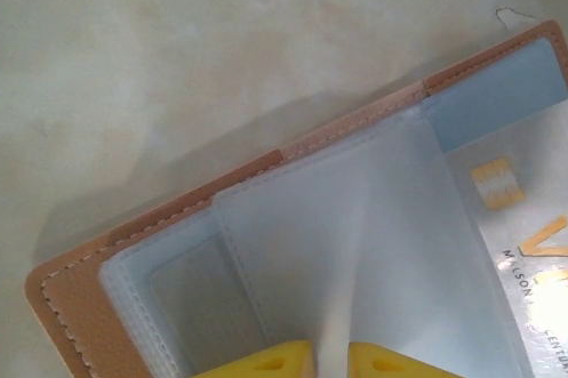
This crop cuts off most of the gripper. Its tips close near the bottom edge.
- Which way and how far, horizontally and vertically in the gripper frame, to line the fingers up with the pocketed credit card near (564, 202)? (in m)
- 0.051m to the right / 0.029m up
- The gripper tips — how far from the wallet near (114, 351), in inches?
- ~1.7in
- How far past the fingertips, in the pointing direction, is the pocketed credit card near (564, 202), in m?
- ~0.018m
